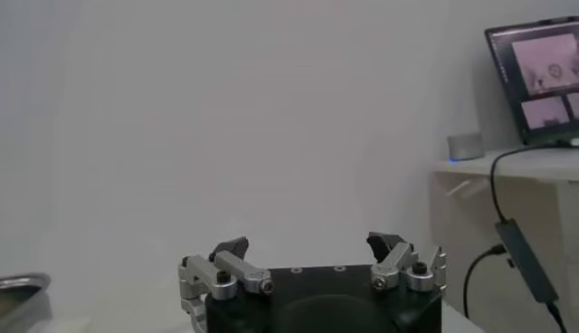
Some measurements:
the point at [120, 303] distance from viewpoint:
0.566 metres
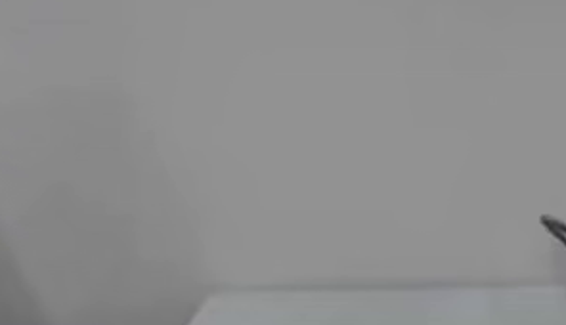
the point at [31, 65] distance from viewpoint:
0.732 metres
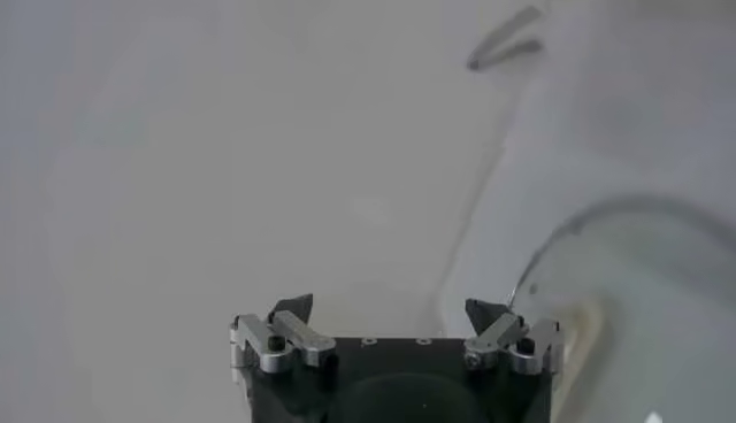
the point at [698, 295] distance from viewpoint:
0.235 metres
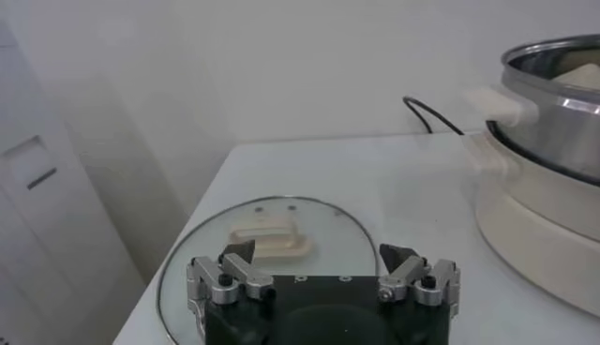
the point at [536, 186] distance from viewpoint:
0.303 metres
